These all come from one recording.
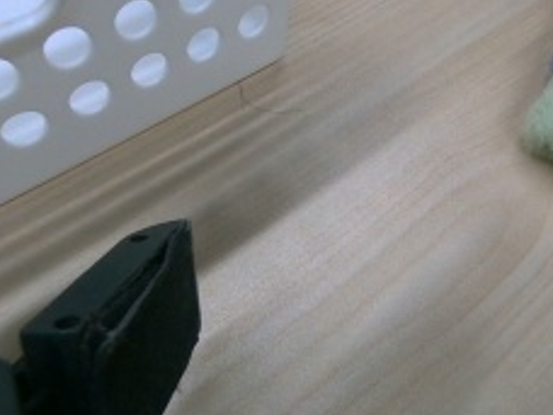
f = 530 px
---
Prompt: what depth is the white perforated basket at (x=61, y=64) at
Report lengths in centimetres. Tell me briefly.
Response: It's about 11.4 centimeters away.

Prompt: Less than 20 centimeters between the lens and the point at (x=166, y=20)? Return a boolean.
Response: True

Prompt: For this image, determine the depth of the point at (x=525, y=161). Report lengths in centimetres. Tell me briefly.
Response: Its depth is about 14.4 centimeters.

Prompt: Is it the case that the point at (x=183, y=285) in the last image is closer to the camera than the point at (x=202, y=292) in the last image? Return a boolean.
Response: True

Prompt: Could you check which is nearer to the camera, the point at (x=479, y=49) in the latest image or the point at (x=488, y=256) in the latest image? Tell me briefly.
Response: I'd say the point at (x=488, y=256) in the latest image.

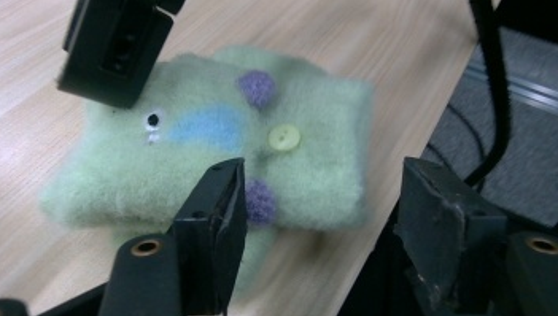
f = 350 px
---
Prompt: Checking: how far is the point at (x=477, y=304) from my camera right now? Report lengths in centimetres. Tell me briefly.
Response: 7.0 centimeters, roughly.

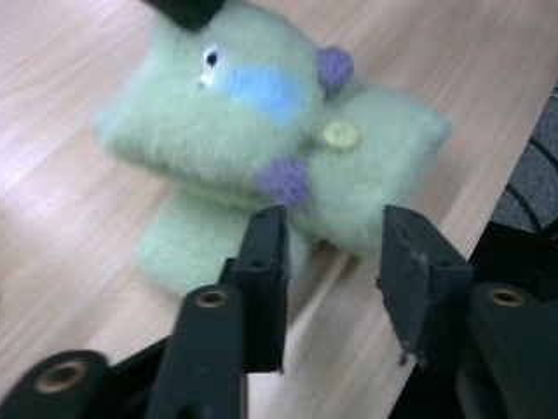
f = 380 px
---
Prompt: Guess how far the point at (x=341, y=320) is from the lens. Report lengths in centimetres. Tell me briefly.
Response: That's 12.8 centimeters.

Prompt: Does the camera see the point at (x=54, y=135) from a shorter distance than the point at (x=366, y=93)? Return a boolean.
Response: False

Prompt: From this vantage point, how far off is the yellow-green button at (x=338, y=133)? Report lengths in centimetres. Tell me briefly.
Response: The yellow-green button at (x=338, y=133) sits about 12.4 centimeters away.

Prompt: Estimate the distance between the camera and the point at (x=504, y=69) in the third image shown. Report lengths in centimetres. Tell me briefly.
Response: Close to 17.4 centimeters.

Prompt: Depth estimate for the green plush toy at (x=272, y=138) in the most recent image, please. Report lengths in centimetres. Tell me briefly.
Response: Somewhere near 11.7 centimeters.

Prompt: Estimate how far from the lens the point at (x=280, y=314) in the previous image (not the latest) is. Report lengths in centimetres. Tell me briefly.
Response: 12.5 centimeters.

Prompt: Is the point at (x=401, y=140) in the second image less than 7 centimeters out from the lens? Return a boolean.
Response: False

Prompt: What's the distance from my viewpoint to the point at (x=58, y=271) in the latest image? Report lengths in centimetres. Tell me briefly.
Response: Approximately 15.8 centimeters.

